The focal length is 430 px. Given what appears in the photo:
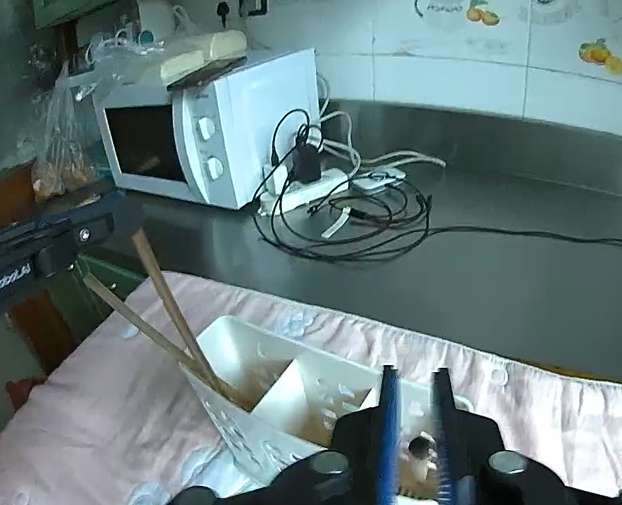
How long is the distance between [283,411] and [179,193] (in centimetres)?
67.2

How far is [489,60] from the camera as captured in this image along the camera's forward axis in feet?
2.457

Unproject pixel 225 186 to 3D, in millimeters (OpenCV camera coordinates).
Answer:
(-158, -119, 774)

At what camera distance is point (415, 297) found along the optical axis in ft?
1.800

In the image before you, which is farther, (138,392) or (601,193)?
(601,193)

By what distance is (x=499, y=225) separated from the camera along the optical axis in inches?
26.26

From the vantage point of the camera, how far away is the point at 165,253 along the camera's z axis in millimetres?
738

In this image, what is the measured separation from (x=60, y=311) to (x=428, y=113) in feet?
4.022

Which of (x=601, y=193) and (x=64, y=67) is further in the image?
(x=64, y=67)

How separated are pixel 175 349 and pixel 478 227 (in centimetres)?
54.4

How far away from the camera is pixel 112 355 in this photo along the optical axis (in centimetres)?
51.4

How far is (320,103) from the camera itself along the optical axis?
0.967 metres

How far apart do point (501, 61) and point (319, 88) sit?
16.27 inches

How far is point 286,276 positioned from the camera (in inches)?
24.77

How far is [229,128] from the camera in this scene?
2.335ft

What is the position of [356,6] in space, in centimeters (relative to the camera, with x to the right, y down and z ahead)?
(7.2, -53.2, 82.9)

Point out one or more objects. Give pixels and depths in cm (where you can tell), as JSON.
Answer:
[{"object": "pink cloth", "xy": [586, 449], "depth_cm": 30.6}, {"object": "white slotted utensil caddy", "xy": [269, 378]}]

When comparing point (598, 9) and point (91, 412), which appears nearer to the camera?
point (91, 412)
